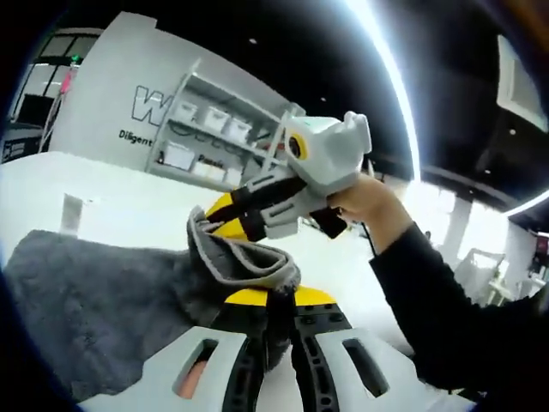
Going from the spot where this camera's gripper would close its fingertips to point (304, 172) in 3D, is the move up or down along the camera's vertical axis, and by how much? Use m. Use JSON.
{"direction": "up", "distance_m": 0.087}

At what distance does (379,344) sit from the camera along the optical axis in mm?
51

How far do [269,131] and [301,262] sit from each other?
3107 millimetres

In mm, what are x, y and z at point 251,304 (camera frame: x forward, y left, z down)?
(86, 14, 53)

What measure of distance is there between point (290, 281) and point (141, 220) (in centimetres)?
35.5

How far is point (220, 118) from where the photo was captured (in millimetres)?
1986

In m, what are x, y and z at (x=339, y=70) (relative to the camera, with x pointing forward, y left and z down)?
(2.389, -1.069, -2.334)

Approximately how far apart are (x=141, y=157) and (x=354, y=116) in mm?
2942

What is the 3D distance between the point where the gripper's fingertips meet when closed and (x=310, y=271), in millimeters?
300

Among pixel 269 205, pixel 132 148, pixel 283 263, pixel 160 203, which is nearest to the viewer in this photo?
pixel 283 263

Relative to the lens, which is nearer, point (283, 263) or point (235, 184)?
point (283, 263)

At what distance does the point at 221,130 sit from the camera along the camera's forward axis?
2.162 metres

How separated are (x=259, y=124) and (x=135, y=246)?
3.226 m

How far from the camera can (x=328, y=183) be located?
0.179 meters

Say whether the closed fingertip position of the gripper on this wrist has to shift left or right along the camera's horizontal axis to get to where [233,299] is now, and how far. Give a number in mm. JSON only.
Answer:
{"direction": "left", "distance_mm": 22}

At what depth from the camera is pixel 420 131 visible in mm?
2818

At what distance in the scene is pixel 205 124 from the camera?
1896 mm

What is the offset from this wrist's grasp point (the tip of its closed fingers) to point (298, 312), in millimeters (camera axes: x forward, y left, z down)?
(-44, -13, 3)

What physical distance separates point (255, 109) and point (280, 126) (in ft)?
1.555

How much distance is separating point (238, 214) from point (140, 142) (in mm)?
2825

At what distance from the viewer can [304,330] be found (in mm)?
67

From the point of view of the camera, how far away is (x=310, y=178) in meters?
0.189

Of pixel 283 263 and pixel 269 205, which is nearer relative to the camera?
pixel 283 263

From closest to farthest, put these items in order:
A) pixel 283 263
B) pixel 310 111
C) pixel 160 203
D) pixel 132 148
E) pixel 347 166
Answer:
pixel 283 263 < pixel 347 166 < pixel 160 203 < pixel 132 148 < pixel 310 111

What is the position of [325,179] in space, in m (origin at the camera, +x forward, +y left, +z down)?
(0.177, -0.048, -0.026)

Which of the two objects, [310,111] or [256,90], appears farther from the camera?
[310,111]

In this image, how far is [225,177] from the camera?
272.2 cm
